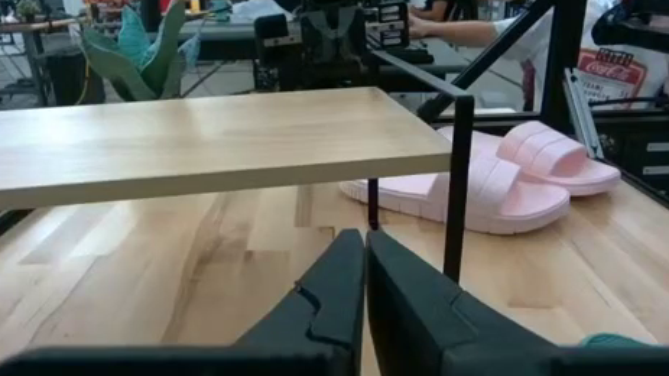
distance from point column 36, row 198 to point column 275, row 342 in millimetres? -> 233 mm.
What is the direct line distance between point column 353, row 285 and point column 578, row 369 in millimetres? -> 44 mm.
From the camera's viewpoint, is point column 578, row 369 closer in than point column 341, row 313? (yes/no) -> Yes.
